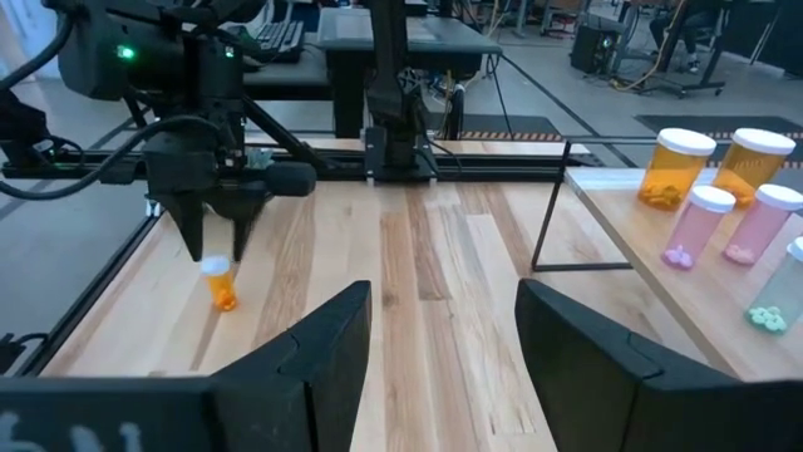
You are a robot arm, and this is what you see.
1. Should the jaws be shifted right to match up with the white-capped pink bottle at (x=712, y=201)? True or false?
True.
2. For alignment with the white cap at (x=684, y=142), how should the TCP move sideways and vertically in the tool frame? (in cm) Digits only. Use signs: + is left and up.
[-23.5, +0.1]
3. Estimate how far the small orange bottle at (x=216, y=264) sits to the left or right of the gripper tips. (in cm) Digits only. Use signs: + is left.
+21.0
4. By how much should the gripper move forward to bring its tips level with the white-capped pink bottle at (x=712, y=201)? (in cm) Digits only.
17.4
5. How far ahead of the fingertips, along the gripper's axis, is the white cap at (x=684, y=142)? (in cm) Digits only.
26.8
6. How far must the jaws travel forward to reach the level of the small orange bottle at (x=216, y=264)? (in cm) Digits only.
28.5
